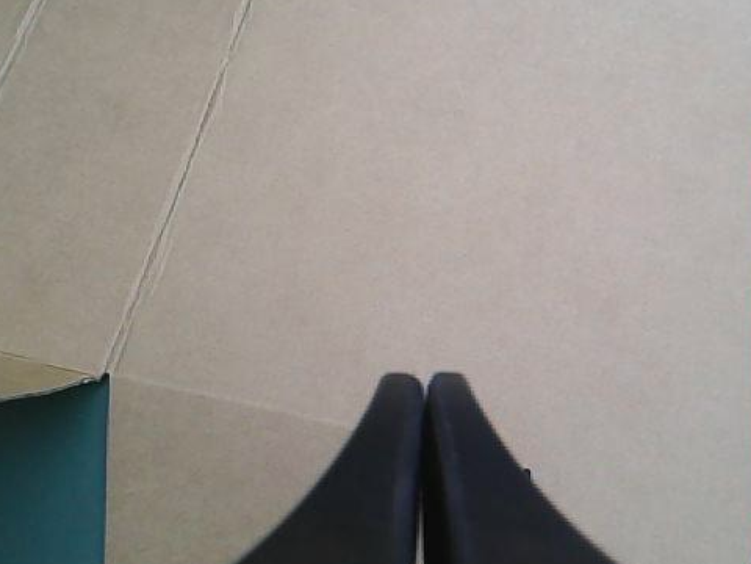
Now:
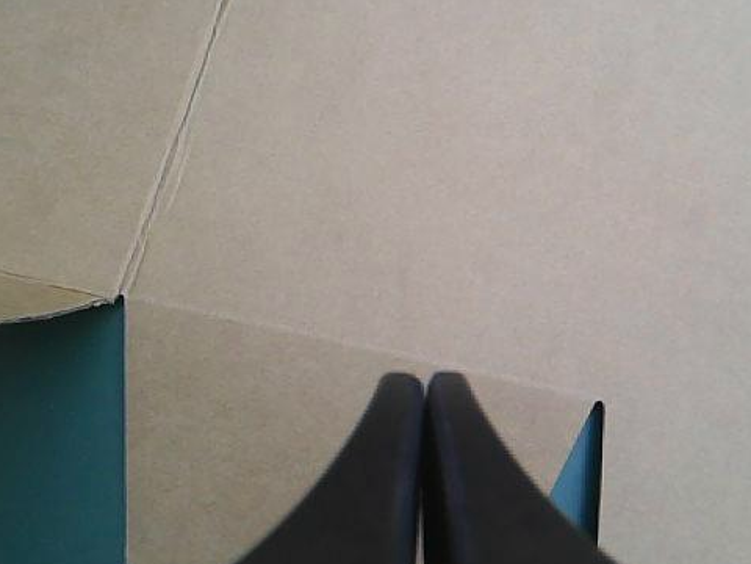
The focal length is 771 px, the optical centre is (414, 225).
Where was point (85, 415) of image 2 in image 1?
[70, 483]
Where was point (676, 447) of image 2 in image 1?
[593, 510]
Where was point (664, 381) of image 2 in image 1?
[582, 451]
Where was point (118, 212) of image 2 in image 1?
[106, 298]
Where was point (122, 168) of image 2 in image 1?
[111, 259]
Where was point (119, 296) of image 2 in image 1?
[105, 374]
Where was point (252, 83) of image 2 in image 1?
[229, 186]
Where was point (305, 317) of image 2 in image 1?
[270, 393]
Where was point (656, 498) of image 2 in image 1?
hidden
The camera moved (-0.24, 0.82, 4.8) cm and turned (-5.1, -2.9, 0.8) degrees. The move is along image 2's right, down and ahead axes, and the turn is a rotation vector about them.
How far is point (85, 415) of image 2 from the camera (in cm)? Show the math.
In image 1: (70, 483)
Lens distortion: small
With the camera's turn undone = (70, 483) rotated by (5.1, 2.9, -0.8) degrees = (127, 409)
Disparity in x = 127 − 85 = 42 px
Pixels from centre = 127 − 414 = -287 px
Depth = (focal length × move right − pixels from centre × move ahead) / disparity = (771 × (-0.24) − (-287) × 4.8) / 42 = (-185.04 − (-1377.6)) / 42 = 1192.56 / 42 = 28.4 cm
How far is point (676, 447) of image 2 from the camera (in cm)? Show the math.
In image 1: (593, 510)
Lens distortion: small
With the camera's turn undone = (593, 510) rotated by (5.1, 2.9, -0.8) degrees = (632, 435)
Disparity in x = 632 − 676 = -44 px
Pixels from centre = 632 − 414 = 218 px
Depth = (focal length × move right − pixels from centre × move ahead) / disparity = (771 × (-0.24) − 218 × 4.8) / (-44) = (-185.04 − 1046.4) / (-44) = -1231.44 / (-44) = 28.0 cm
